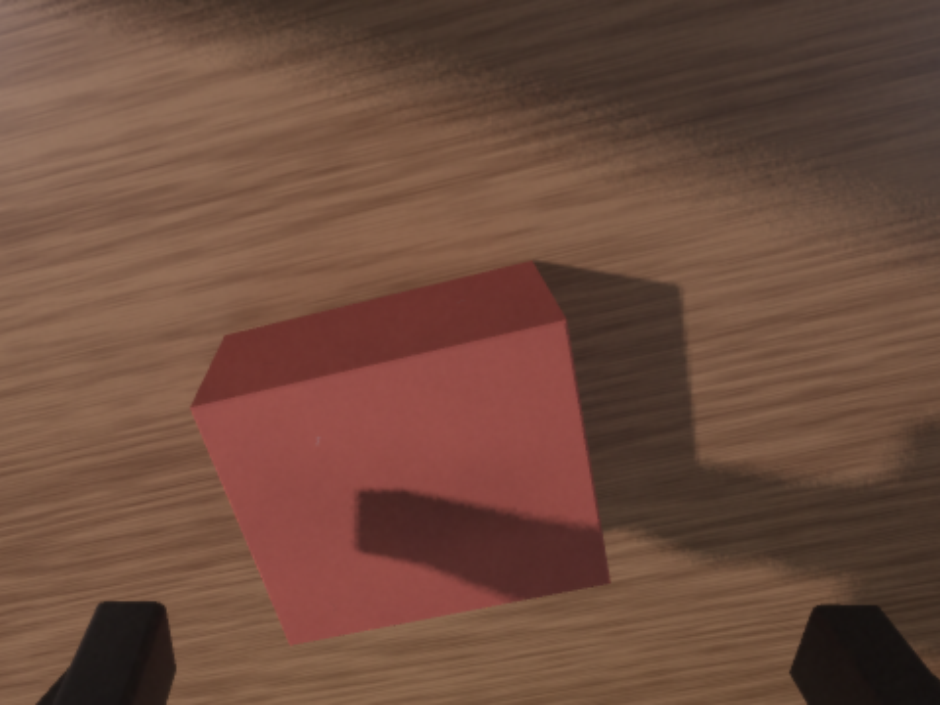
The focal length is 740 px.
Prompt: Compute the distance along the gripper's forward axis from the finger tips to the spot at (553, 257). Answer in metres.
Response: Around 0.065 m to go.

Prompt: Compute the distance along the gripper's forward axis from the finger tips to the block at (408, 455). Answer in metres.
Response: Around 0.034 m to go.

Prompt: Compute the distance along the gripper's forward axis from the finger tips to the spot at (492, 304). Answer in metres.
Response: Around 0.048 m to go.

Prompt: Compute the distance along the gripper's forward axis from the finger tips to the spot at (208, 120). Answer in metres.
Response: Around 0.066 m to go.

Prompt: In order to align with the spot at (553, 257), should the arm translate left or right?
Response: My answer: right.

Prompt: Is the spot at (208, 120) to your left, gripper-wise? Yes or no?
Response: yes

